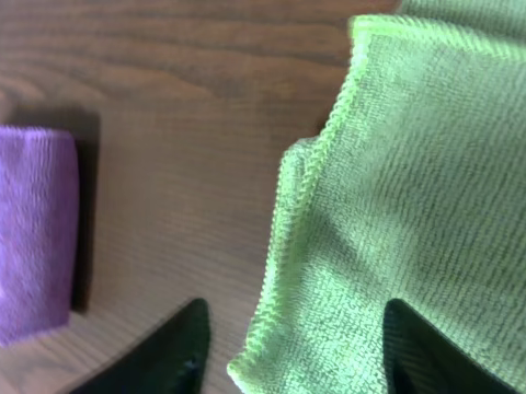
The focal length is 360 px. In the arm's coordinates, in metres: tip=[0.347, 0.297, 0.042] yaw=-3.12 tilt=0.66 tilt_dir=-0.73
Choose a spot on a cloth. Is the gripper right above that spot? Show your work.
Cloth: at (10, 164)
Spot straight below the gripper: (321, 308)
Error right in the image ≈ -0.192 m
Error up in the image ≈ 0.052 m
Image right, in the arm's axes = (cos(yaw), sin(yaw)) = (cos(-3.12), sin(-3.12)) = (-1.000, -0.022)
Image up, in the arm's axes = (-sin(yaw), cos(yaw)) = (0.022, -1.000)
Move = error right * image right + error up * image up = -0.192 * (-1.000, -0.022) + 0.052 * (0.022, -1.000) = (0.193, -0.048) m
Goal = tip + move = (0.347, 0.297) + (0.193, -0.048) = (0.540, 0.249) m
Length of the move = sqrt(0.193^2 + (-0.048)^2) = 0.199 m
Lined up (within 0.02 m)? 0.199 >= 0.02, so no
